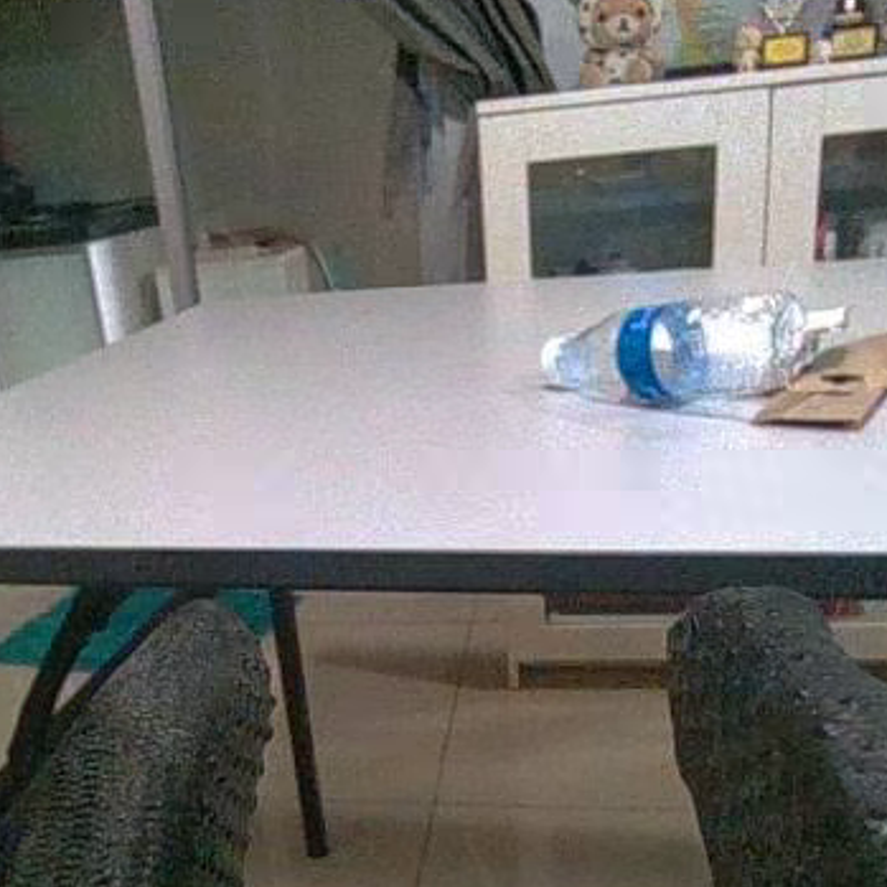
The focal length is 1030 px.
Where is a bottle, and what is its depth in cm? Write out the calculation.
Location: (672, 354)
Opposite edges: (545, 370), (820, 335)
Size in the image = sqrt((820 - 545)**2 + (370 - 335)**2) = 277 px
Real size ~ 15.1 cm
Distance from the camera = focal length * real size / size in the image = 1030 * 15.1 / 277 = 56.1 cm
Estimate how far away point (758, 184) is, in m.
1.26
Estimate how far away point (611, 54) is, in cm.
143.6
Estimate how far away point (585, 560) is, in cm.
41.2
